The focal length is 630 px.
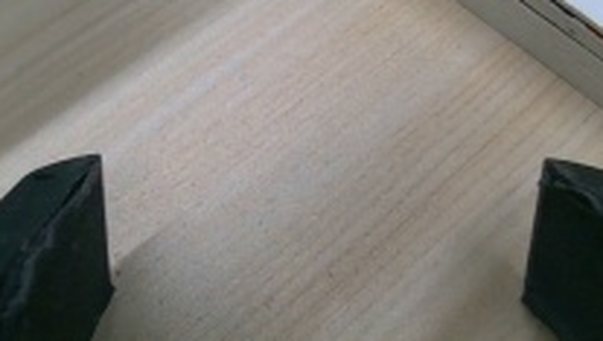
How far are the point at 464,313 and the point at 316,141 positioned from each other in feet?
0.129

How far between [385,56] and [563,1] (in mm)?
33

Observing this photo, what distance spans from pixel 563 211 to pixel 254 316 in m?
0.048

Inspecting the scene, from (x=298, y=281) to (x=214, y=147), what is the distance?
1.17 inches

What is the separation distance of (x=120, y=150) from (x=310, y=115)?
0.036 metres

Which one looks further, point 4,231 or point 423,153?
point 423,153

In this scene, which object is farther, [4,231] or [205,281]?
[205,281]

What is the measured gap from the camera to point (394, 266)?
106 mm

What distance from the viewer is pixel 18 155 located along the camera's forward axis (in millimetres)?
113

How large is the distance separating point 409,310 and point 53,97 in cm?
7.6

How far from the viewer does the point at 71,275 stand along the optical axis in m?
0.080

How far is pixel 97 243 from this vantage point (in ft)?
0.297

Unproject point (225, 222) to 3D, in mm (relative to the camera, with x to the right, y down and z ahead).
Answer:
(-13, 9, 109)

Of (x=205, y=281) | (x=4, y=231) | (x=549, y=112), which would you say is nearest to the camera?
(x=4, y=231)

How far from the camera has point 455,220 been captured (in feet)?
0.364

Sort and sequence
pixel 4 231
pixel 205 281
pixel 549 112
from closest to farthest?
pixel 4 231, pixel 205 281, pixel 549 112

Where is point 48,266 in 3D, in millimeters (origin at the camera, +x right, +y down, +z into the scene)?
(-30, 11, 73)

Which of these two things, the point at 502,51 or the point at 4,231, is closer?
the point at 4,231

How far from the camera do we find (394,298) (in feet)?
0.340

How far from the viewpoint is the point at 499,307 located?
0.341 feet

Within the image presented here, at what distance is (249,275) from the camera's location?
10.4 centimetres

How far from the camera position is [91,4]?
5.17 inches

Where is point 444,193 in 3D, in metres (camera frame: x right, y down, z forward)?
(0.025, 0.004, 0.113)
